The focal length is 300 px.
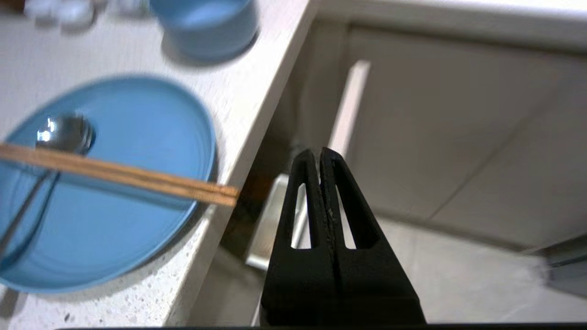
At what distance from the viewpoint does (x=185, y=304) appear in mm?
249

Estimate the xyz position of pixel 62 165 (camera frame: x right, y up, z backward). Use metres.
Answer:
(-0.199, 0.001, -0.256)

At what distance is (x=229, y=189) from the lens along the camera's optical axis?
22.2 cm

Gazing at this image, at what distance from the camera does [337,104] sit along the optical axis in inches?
26.14

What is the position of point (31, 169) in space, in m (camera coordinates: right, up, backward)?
(-0.264, -0.003, -0.300)

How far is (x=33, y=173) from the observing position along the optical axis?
299 millimetres

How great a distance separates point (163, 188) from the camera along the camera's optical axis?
0.23 m

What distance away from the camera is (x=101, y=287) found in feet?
0.81

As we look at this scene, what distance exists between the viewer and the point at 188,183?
226 millimetres

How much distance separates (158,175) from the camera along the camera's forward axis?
0.23 meters

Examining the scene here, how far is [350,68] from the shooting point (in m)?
0.57

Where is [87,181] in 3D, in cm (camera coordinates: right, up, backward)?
(-20.2, -1.4, -29.1)
